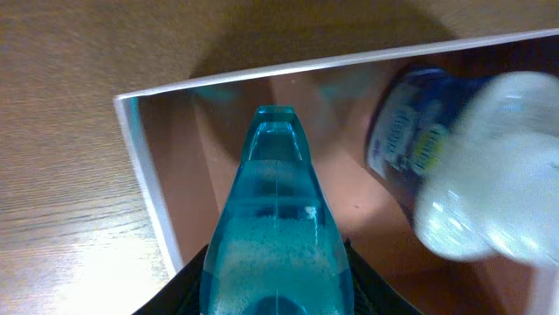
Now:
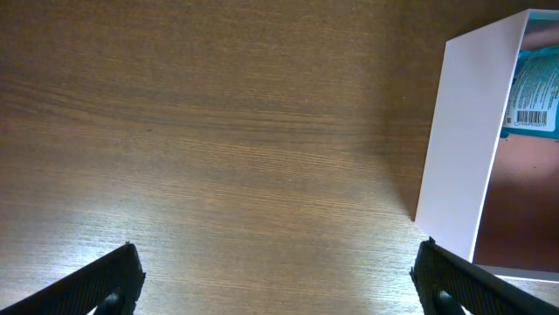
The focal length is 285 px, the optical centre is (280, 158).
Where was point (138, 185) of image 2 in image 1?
out of view
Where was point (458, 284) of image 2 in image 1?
on the gripper
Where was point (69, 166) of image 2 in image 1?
out of view
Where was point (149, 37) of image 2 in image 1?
out of view
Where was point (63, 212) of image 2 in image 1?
out of view
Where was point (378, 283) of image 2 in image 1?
out of view
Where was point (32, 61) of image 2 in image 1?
out of view
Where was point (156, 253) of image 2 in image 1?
out of view
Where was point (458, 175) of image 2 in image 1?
hidden
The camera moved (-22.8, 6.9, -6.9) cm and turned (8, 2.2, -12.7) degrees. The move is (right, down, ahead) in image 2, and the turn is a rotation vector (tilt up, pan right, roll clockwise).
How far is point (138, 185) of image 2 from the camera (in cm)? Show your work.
Same point in image 1: out of view, so can't triangulate
Depth by eye ≈ 30.8 cm
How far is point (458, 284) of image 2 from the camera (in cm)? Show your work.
Same point in image 1: it moves with the camera, so can't triangulate
Depth by eye ≈ 7.3 cm
